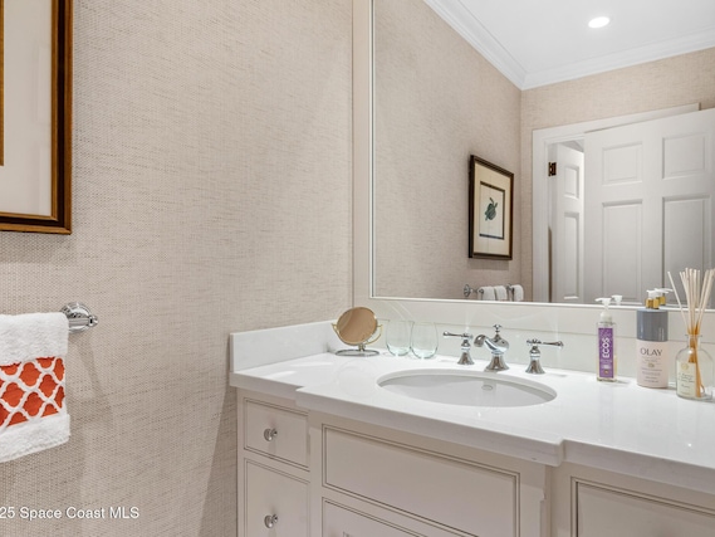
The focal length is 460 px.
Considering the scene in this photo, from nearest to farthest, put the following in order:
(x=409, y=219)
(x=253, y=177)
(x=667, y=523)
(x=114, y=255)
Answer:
(x=667, y=523) → (x=114, y=255) → (x=253, y=177) → (x=409, y=219)

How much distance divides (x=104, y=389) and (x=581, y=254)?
1.24m

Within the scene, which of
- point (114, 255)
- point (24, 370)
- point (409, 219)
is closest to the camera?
point (24, 370)

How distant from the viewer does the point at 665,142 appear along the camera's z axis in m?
1.14

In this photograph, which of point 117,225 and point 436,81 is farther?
point 436,81

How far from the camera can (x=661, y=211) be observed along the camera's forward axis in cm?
114

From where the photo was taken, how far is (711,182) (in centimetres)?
108

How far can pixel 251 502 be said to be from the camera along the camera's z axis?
1.24 metres

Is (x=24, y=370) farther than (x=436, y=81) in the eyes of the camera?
No

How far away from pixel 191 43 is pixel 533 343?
120 cm

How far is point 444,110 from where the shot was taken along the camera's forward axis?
154cm

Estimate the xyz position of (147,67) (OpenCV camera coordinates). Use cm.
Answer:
(-49, -47, 109)

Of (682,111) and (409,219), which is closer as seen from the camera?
(682,111)

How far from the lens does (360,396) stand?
1.00m

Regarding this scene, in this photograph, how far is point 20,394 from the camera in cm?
83

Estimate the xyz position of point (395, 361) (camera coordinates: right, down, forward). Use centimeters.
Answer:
(12, 29, 141)

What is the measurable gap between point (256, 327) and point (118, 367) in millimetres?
395

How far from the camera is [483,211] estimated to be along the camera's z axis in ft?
4.77

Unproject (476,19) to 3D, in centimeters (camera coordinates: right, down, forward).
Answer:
(38, -80, 146)

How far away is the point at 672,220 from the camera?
3.70 ft

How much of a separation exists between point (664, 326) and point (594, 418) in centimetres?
36

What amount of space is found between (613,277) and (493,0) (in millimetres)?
919

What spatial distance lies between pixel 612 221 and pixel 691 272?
226 millimetres
